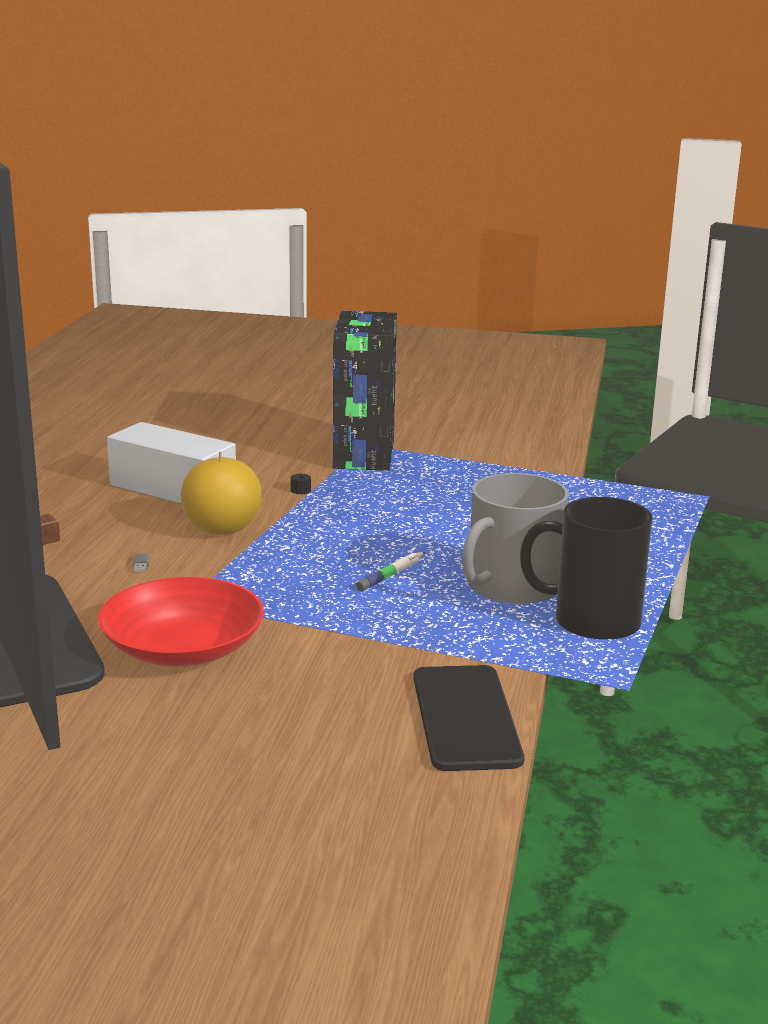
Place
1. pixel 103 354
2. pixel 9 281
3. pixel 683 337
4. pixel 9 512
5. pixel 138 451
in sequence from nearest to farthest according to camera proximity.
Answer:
pixel 9 281 < pixel 9 512 < pixel 138 451 < pixel 103 354 < pixel 683 337

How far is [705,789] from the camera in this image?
7.715ft

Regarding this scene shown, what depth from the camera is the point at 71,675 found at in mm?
1117

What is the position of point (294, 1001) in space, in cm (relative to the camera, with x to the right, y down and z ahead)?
(-5.3, 28.7, 79.7)

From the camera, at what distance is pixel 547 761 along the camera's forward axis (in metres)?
2.422

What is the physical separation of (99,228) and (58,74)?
6.471 ft

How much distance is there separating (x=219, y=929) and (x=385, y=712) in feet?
0.921

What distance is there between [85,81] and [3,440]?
3.773 meters

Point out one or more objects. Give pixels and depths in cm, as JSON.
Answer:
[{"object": "bowl", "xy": [181, 620], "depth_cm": 122.0}, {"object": "box", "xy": [364, 390], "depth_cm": 154.2}]

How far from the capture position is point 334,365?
1532mm

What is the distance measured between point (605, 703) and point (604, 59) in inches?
112.98

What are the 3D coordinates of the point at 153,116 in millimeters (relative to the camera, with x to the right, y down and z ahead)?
(-751, -1288, 4419)

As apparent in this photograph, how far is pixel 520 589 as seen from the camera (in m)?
1.267

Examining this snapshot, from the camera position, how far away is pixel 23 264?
4503mm

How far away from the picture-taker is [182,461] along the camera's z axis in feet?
4.774

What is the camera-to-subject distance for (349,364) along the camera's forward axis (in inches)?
60.26

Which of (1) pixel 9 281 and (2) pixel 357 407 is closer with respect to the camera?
(1) pixel 9 281

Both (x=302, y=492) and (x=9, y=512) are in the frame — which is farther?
(x=302, y=492)
